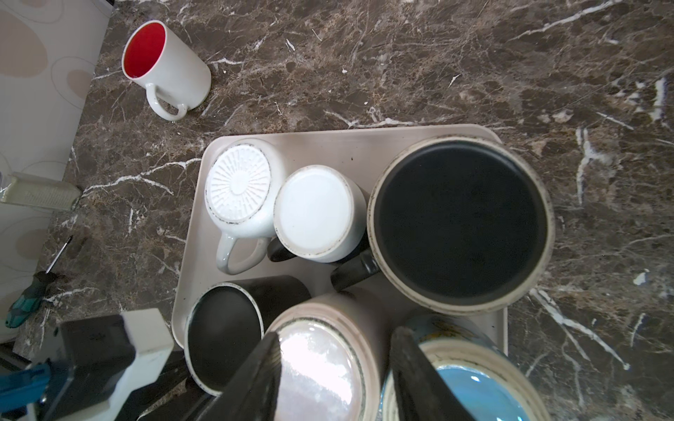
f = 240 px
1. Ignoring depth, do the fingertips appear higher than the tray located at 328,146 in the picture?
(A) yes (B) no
B
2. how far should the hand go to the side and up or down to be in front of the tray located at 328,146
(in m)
Left by 0.007 metres; up by 0.019 metres.
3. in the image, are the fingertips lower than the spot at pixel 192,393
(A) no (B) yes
A
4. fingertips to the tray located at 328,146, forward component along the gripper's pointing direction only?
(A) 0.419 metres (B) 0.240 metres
B
